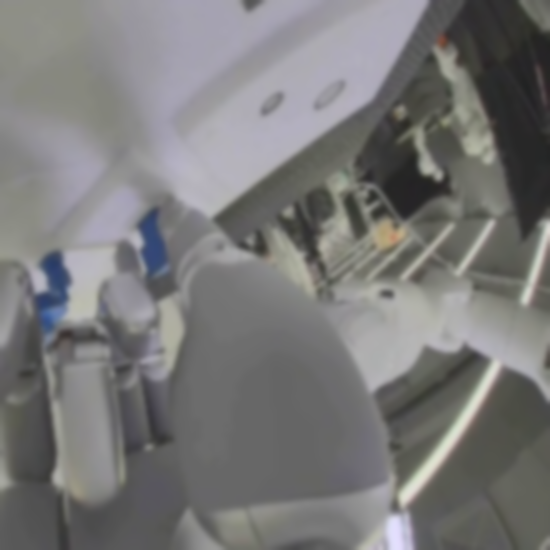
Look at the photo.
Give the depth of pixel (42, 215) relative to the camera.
6.7 cm

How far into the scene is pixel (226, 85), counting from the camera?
8.7 cm

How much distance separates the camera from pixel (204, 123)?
9.7 cm

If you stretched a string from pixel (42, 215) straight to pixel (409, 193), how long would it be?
365.5 cm

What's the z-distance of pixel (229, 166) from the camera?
15.2 cm

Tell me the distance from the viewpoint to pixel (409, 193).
311.4 cm

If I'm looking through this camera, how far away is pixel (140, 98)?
6.3 cm

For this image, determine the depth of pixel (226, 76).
8.2 cm

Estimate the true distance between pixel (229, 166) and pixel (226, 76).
7.2 cm

